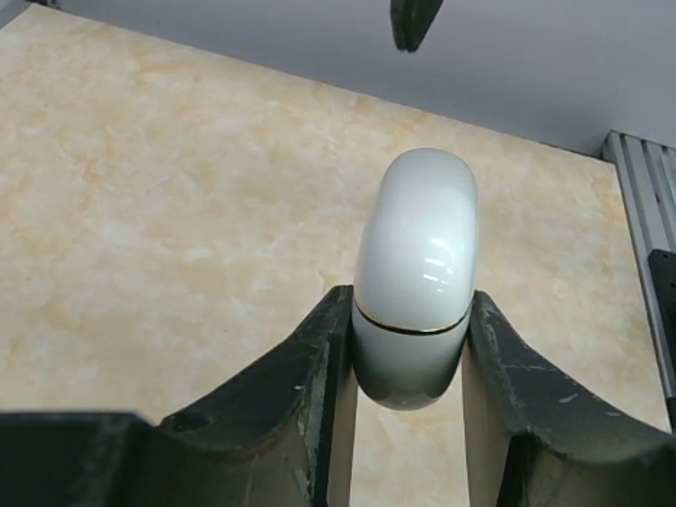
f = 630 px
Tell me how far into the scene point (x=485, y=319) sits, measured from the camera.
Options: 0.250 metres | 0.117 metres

0.117 metres

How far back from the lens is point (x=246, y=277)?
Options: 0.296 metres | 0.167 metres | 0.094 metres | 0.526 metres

0.526 metres

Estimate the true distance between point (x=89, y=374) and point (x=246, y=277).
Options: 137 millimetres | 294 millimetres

137 millimetres

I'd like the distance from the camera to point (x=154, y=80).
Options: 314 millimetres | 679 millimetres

679 millimetres

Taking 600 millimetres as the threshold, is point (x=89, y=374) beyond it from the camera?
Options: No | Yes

No

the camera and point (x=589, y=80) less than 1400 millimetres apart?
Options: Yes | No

Yes

